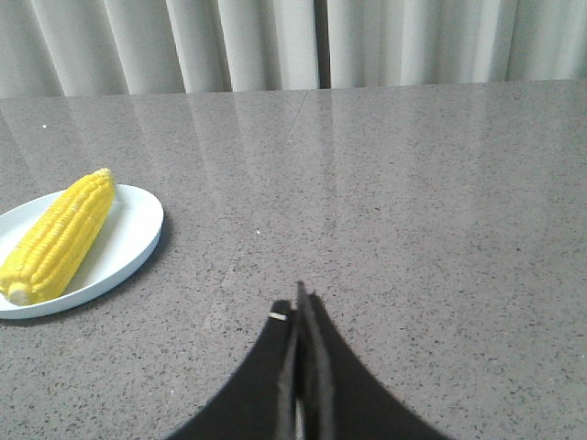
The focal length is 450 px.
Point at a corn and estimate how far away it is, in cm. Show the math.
Position in the image: (38, 270)
Edges: (38, 221), (85, 253)
Size in pixels = sqrt((85 - 38)**2 + (253 - 221)**2) = 57 px
Real size ~ 4.8 cm
Depth = focal length * real size / size in pixels = 450 * 4.8 / 57 = 37.9 cm
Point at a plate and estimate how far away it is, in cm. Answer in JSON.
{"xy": [127, 238], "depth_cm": 42.9}
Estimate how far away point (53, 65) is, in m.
0.82
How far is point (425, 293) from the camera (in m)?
0.34
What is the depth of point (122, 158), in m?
0.59
